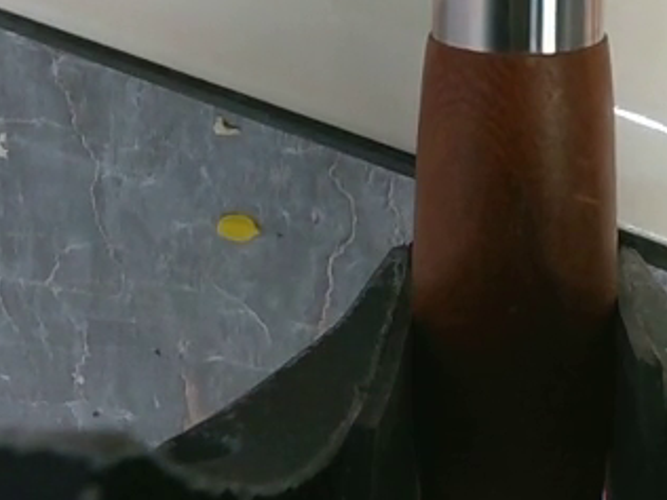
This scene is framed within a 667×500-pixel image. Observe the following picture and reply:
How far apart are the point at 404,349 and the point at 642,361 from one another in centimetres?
2.7

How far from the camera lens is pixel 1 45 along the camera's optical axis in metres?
0.18

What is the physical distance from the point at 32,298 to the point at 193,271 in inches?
1.81

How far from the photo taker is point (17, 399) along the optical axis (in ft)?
0.86

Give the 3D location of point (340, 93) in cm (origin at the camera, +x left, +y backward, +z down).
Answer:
(-0.1, -14.6, -2.5)

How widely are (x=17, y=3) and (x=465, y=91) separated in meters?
0.08

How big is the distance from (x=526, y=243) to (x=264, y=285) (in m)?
0.11

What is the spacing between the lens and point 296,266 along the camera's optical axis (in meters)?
0.20

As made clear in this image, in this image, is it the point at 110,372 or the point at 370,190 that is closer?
the point at 370,190

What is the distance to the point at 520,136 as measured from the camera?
0.327ft

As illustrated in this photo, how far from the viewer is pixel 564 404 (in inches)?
4.28

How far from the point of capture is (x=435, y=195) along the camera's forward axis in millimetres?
108

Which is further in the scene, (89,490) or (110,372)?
(110,372)

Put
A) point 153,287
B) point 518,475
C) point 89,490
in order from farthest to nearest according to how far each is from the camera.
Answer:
point 153,287
point 518,475
point 89,490

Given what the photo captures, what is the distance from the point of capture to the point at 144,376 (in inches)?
9.41

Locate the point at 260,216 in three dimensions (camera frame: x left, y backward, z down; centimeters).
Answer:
(1.4, -19.0, -0.7)

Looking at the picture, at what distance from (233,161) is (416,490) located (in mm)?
93

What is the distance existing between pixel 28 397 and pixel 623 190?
0.575ft

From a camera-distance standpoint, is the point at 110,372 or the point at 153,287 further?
the point at 110,372

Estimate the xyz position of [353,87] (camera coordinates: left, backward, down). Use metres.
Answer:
(-0.003, -0.146, -0.026)

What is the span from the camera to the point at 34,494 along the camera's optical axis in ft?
0.12

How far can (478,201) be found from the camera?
10.3 centimetres

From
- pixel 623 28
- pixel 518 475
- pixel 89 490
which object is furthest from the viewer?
pixel 623 28
